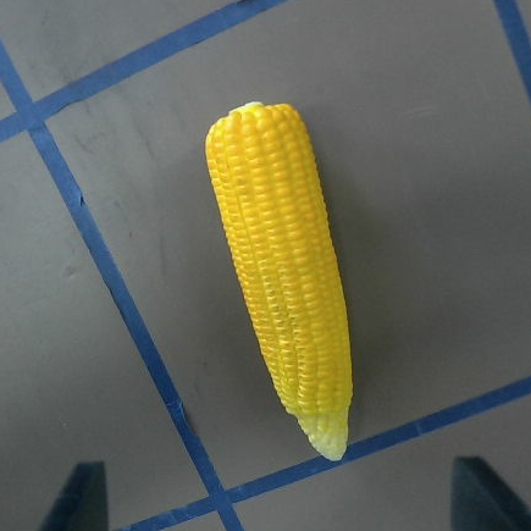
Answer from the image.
What is the full left/right, up/down, forward/back move of the jaws toward the corn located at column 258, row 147? Answer in a sentence.
Answer:
The corn is 0.0 inches to the left, 4.0 inches up and 3.8 inches forward.
